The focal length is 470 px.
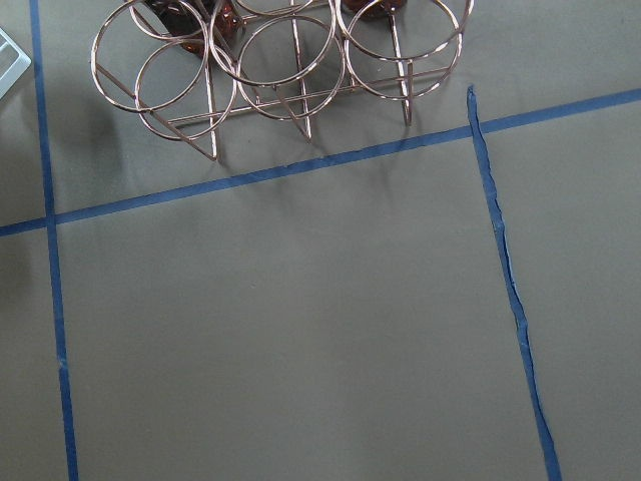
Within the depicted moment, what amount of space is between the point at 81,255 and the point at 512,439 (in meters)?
0.406

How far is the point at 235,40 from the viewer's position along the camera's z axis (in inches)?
17.22

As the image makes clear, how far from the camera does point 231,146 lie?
42.6 cm

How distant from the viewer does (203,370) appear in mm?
405

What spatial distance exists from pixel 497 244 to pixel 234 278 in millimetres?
223

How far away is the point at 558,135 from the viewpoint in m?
0.381

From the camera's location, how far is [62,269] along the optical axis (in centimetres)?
43.8

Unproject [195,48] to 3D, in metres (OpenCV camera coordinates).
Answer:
(-0.116, -0.180, 0.430)

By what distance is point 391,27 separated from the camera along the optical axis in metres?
0.415

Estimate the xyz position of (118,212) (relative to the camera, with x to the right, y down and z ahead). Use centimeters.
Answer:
(-18.9, -2.8, 43.6)

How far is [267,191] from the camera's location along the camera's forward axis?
1.363ft

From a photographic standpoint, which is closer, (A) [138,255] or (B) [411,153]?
(B) [411,153]

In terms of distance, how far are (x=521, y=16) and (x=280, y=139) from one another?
0.232m

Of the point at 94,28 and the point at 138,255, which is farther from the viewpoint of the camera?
the point at 94,28

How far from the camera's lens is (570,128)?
1.248 feet

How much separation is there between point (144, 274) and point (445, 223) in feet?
0.886

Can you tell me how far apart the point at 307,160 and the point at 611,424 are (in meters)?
0.318

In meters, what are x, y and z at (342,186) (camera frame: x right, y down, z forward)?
(0.018, -0.049, 0.405)

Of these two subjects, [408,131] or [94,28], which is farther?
[94,28]

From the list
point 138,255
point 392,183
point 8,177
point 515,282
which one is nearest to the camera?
point 515,282

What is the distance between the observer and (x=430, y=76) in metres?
0.404

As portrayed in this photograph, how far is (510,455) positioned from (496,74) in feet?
1.014

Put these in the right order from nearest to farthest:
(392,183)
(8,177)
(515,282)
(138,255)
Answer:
1. (515,282)
2. (392,183)
3. (138,255)
4. (8,177)
